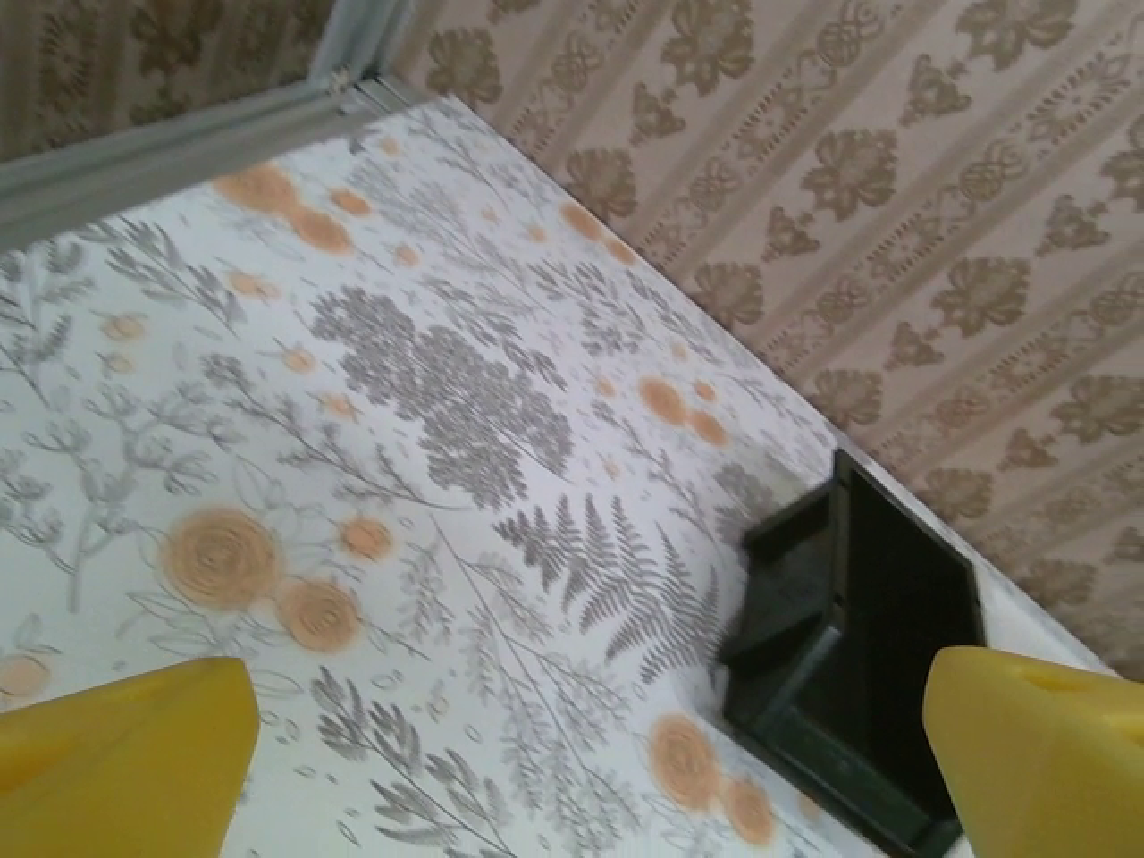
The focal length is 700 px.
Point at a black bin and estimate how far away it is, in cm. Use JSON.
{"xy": [860, 590], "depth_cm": 43.4}
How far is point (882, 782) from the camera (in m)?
0.318
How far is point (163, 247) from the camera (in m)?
0.315
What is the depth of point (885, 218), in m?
0.526
